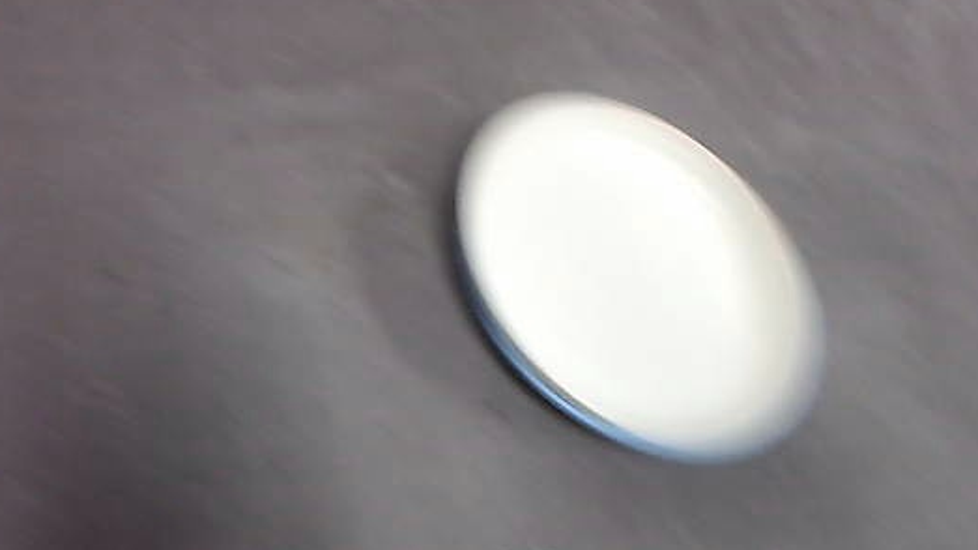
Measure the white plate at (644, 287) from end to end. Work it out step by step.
Physical span ~ 24.0 cm
Edges: (470, 148), (803, 415)
Span in the image = sqrt((803 - 470)**2 + (415 - 148)**2) = 427 px
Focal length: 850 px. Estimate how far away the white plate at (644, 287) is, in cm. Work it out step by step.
Distance = focal length * physical span / span in the image = 850 * 24.0 / 427 = 47.8 cm
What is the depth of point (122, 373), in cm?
36.6
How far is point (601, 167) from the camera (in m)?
0.508
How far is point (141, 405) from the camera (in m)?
0.362
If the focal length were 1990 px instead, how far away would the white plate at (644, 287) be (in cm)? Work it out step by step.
Distance = focal length * physical span / span in the image = 1990 * 24.0 / 427 = 111.9 cm
